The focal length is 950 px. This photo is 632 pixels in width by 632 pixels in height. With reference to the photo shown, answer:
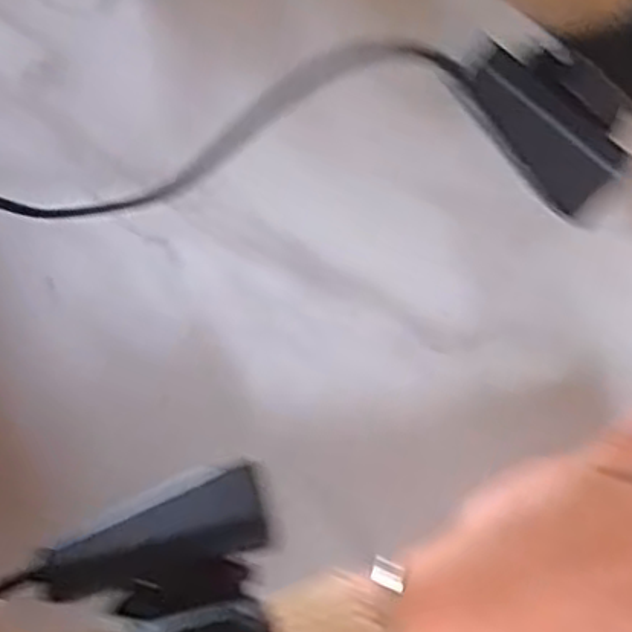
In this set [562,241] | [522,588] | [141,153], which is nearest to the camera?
[522,588]

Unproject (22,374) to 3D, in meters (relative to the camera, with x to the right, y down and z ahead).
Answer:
(-0.122, 0.026, 0.420)

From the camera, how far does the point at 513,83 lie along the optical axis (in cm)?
32.0

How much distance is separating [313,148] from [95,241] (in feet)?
0.36

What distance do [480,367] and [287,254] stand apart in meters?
0.10

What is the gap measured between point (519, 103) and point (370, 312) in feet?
0.42

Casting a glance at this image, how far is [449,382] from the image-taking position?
15.88 inches

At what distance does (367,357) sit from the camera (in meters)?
0.41

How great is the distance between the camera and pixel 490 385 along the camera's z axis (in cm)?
39.9

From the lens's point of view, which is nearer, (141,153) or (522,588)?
(522,588)

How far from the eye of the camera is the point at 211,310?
43.5cm

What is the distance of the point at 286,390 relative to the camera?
411mm

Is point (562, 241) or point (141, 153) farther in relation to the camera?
point (141, 153)

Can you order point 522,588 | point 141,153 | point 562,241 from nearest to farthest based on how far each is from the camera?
1. point 522,588
2. point 562,241
3. point 141,153

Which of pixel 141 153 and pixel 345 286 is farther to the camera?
pixel 141 153

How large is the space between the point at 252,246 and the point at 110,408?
0.316 ft

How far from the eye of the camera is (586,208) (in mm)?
333

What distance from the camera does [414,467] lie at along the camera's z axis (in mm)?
388

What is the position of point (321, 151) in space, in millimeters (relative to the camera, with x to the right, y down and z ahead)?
(4, -77, 461)

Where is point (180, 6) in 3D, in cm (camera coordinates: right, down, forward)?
(-6.9, -16.3, 53.1)

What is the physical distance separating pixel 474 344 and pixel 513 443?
4.9 cm

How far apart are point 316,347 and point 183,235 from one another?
0.280ft

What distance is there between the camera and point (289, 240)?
443 mm
